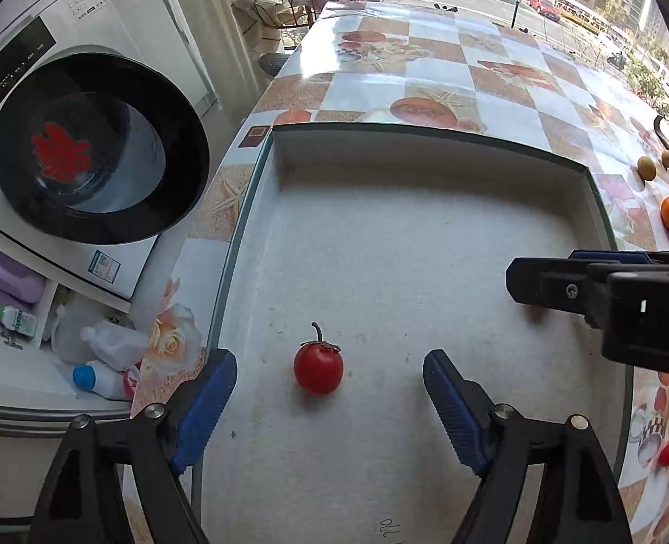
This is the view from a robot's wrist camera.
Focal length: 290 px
(1) Which of the two, the spot at pixel (x=479, y=140) or the spot at pixel (x=506, y=420), is further from the camera?
Solution: The spot at pixel (x=479, y=140) is farther.
(2) Order the spot at pixel (x=368, y=175) and the spot at pixel (x=129, y=211) by distance to the camera: which is closest?
Solution: The spot at pixel (x=368, y=175), it seems.
(3) Find the difference in distance from the camera, the spot at pixel (x=495, y=110) versus the spot at pixel (x=372, y=265). I need it in mm.
Solution: Roughly 44 mm farther from the camera.
(4) camera to the spot at pixel (x=205, y=388) distance pls
I need it in mm.
Solution: 83 mm, roughly.
(5) Please estimate how far the spot at pixel (x=205, y=388) lies from the spot at pixel (x=479, y=140). I need it in mm.
Solution: About 181 mm.
(6) Estimate the distance that separates the spot at pixel (x=495, y=110) and the spot at pixel (x=129, y=211). I need it in mm.
Solution: ~682 mm
